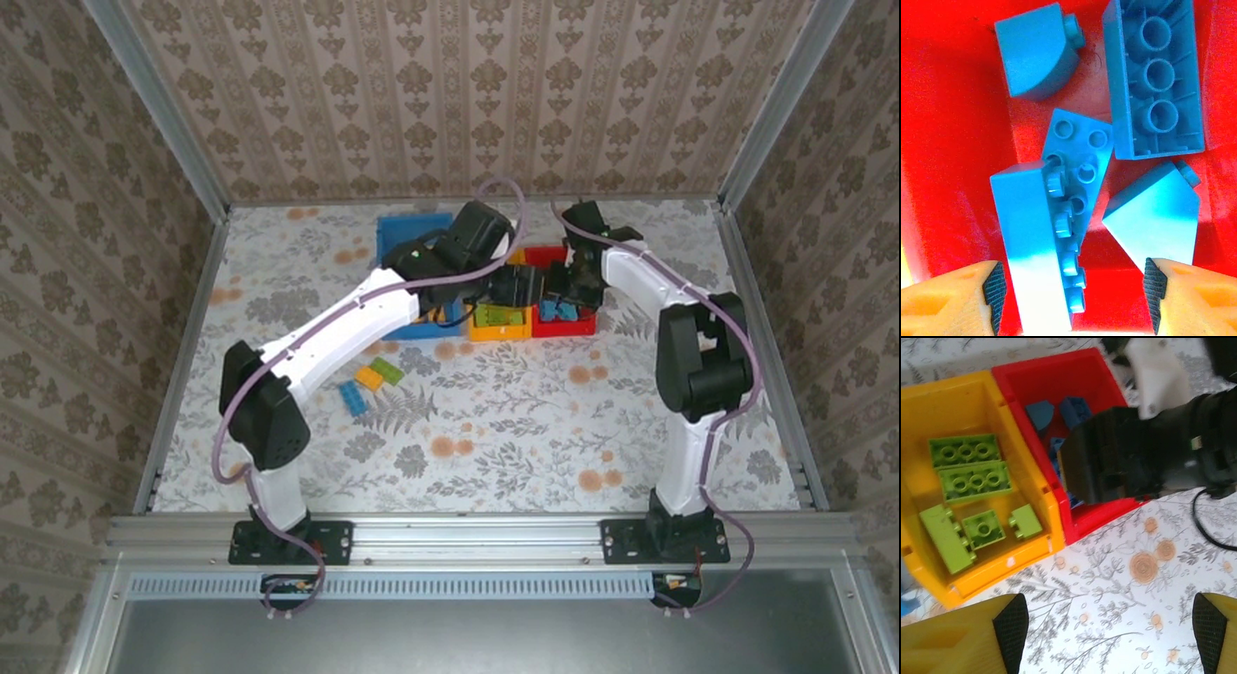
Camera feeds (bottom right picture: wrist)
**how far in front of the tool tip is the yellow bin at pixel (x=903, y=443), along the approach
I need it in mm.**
It's 195 millimetres.

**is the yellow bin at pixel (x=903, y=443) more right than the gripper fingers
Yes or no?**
no

